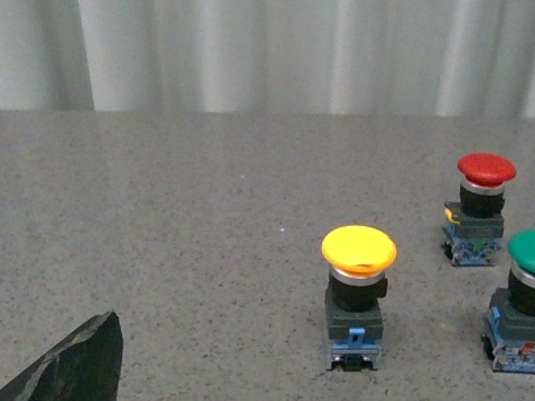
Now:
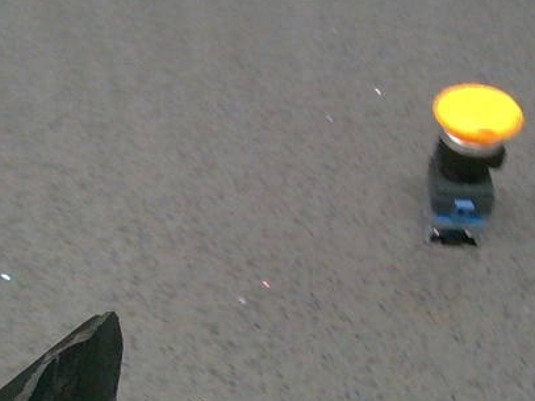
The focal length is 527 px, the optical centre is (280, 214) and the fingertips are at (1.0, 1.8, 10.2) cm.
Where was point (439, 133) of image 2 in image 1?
[329, 268]
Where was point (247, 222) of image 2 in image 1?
[158, 361]
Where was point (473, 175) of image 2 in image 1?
[363, 304]
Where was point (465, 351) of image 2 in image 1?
out of view
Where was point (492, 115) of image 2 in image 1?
[370, 250]
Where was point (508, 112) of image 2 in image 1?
[383, 247]
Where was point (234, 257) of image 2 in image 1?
[144, 397]
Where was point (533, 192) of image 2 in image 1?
[422, 315]
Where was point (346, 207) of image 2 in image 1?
[253, 340]
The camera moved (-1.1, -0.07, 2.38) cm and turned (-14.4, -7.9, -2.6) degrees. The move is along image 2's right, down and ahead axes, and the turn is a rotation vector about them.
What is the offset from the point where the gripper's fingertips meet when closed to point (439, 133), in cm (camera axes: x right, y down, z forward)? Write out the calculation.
Match in image 1: (329, 268)
Lens distortion: small
Without the rotation = (329, 268) rotated by (14.4, 7.9, 2.6) degrees = (405, 138)
Parallax in x = 405 - 439 = -34 px
Pixels from centre = 405 - 280 = 125 px
Depth = (focal length × move right - pixels from centre × move ahead) / parallax = (527 × (-1.1) - 125 × 2.38) / (-34) = (-579.7 - 297.5) / (-34) = -877.2 / (-34) = 25.8 cm
Right of the camera = (x - centre x) × depth / focal length = (439 - 280) × 25.8 / 527 = 7.8 cm
Down from the camera = (y - centre y) × depth / focal length = (133 - 214) × 25.8 / 527 = -4.0 cm
Offset = (right, down, depth) - fingertips = (7.8, -4.0, 25.8) - (1.0, 1.8, 10.2) = (6.8, -5.8, 15.6) cm
Between the fingers? no
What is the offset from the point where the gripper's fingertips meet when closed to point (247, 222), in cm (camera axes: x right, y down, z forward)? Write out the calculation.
Match in image 1: (158, 361)
Lens distortion: small, but the shift is too small to rely on once the turn is undone
Depth ≈ 29.2 cm
Right of the camera = (x - centre x) × depth / focal length = (247 - 280) × 29.2 / 527 = -1.8 cm
Down from the camera = (y - centre y) × depth / focal length = (222 - 214) × 29.2 / 527 = 0.4 cm
Offset = (right, down, depth) - fingertips = (-1.8, 0.4, 29.2) - (1.0, 1.8, 10.2) = (-2.8, -1.4, 19.0) cm
Between the fingers? no
